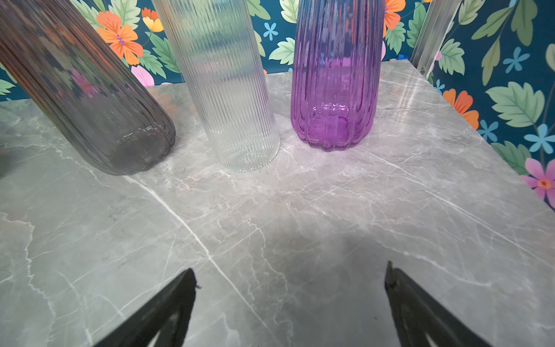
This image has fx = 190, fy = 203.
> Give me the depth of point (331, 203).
20.4 cm, roughly.
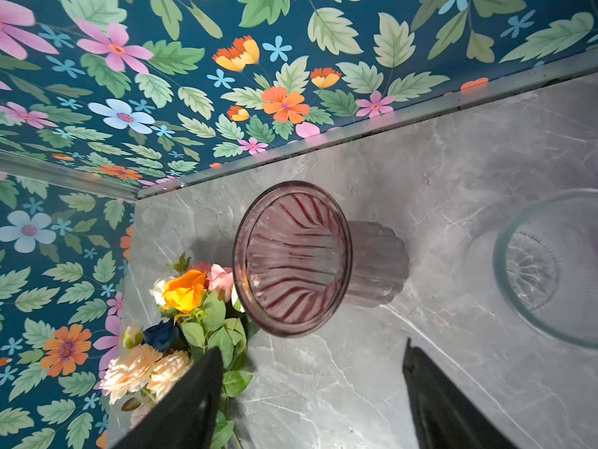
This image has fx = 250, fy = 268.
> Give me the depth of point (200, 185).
58.3 cm, roughly.
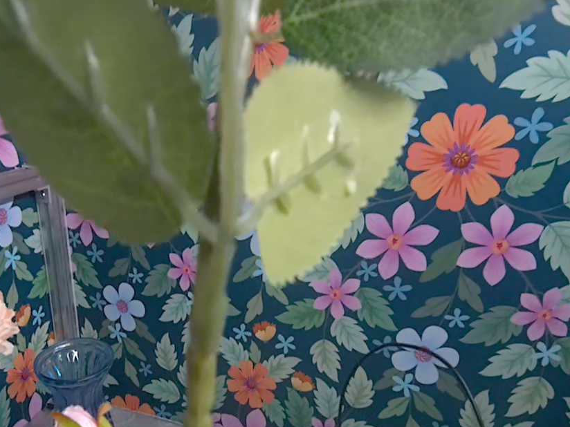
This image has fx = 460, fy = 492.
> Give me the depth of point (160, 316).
78.7 cm, roughly.
